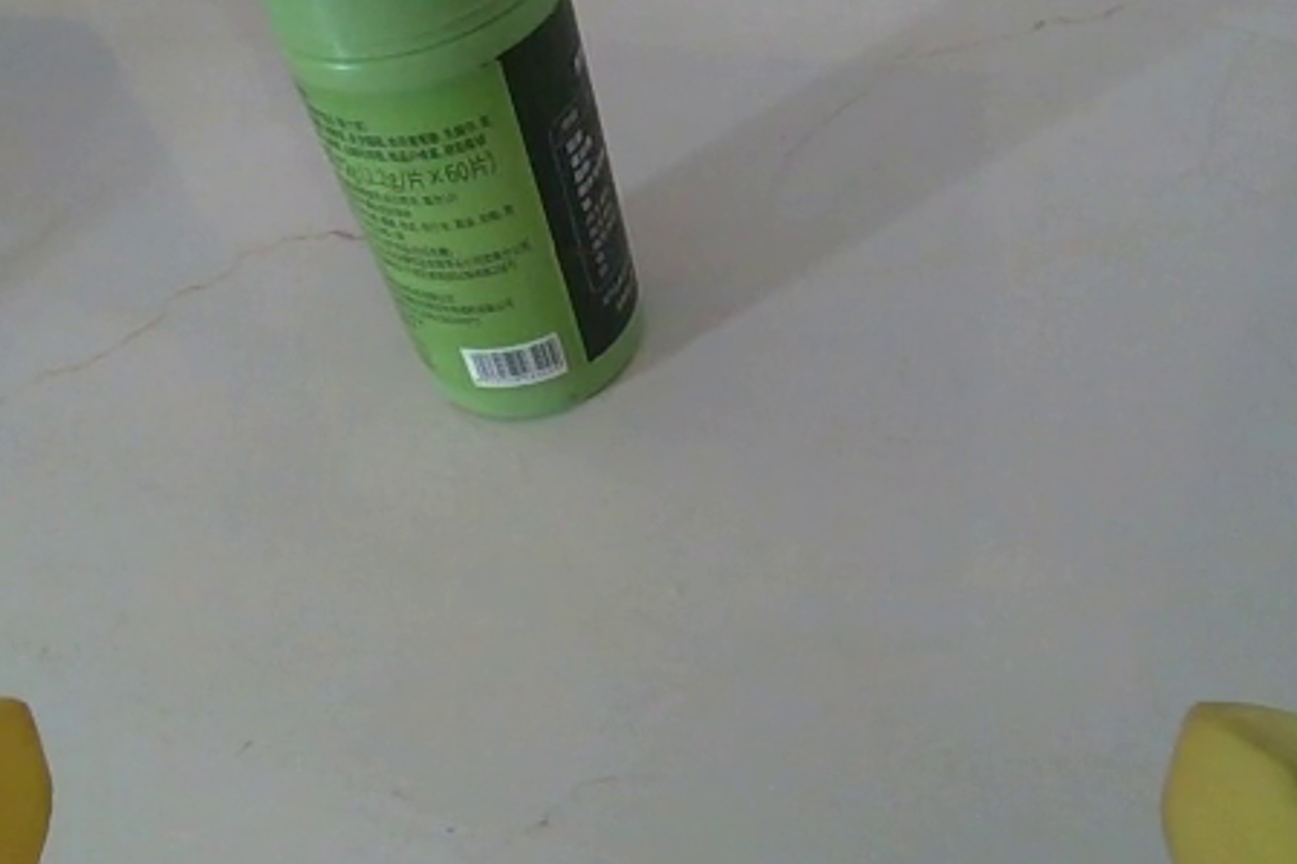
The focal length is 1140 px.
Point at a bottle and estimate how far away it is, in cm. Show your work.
Pixel: (452, 125)
Endpoints: (333, 167), (585, 60)
Size in pixels = √((585 − 333)² + (167 − 60)²) = 274 px
Actual size ≈ 4.7 cm
Depth = focal length × actual size ÷ size in pixels = 1140 × 4.7 ÷ 274 = 19.6 cm
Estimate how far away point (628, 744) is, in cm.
18.4
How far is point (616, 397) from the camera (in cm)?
23.6
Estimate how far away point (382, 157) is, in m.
0.188
